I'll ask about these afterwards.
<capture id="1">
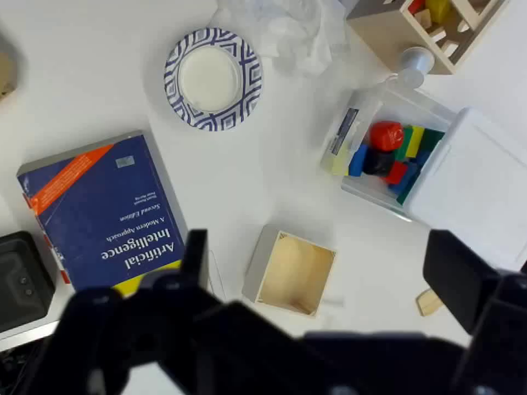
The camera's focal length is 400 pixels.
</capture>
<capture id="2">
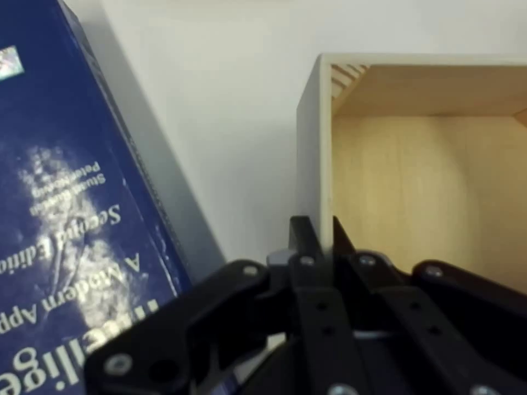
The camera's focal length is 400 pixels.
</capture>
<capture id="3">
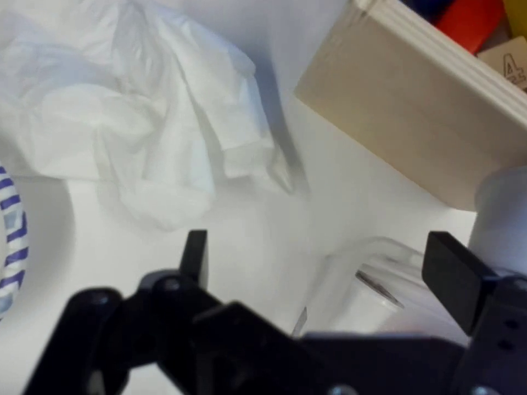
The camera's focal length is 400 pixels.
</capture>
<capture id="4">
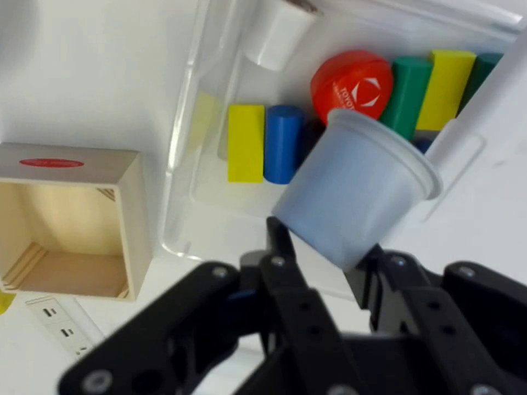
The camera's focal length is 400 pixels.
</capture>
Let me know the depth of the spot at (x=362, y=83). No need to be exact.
28 cm
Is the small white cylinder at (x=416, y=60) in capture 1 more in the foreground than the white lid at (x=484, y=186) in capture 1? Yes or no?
yes
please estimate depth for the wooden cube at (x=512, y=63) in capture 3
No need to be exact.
26 cm
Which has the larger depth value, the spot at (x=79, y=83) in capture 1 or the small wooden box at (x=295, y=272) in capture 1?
the small wooden box at (x=295, y=272) in capture 1
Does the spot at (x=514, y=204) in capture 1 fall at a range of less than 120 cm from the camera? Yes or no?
yes
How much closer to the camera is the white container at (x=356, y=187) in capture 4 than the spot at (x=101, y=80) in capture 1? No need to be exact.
45 cm
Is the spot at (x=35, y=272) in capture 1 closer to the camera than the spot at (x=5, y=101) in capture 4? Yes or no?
no
